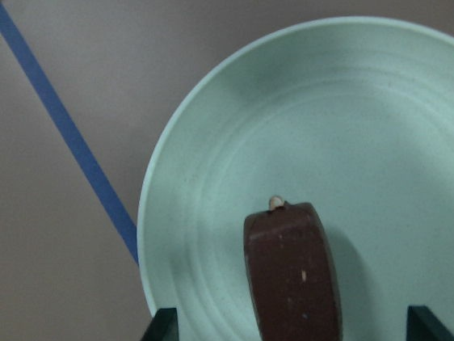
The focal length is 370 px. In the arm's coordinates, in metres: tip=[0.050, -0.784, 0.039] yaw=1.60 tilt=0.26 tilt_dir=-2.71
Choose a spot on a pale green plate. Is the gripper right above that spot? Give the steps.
Pale green plate: at (380, 121)
Where the gripper would land: (289, 315)
Offset right in the image ≈ 0.048 m
Offset up in the image ≈ 0.092 m
Image right, in the arm's axes = (cos(yaw), sin(yaw)) = (cos(1.60), sin(1.60)) = (-0.029, 1.000)
Image up, in the arm's axes = (-sin(yaw), cos(yaw)) = (-1.000, -0.029)
Move = offset right × image right + offset up × image up = 0.048 × (-0.029, 1.000) + 0.092 × (-1.000, -0.029) = (-0.093, 0.045) m
Goal = tip + move = (0.050, -0.784) + (-0.093, 0.045) = (-0.043, -0.739) m
Distance to move = √((-0.093)² + 0.045²) = 0.103 m
Lined up (within 0.02 m)? 0.103 ≥ 0.02, so no
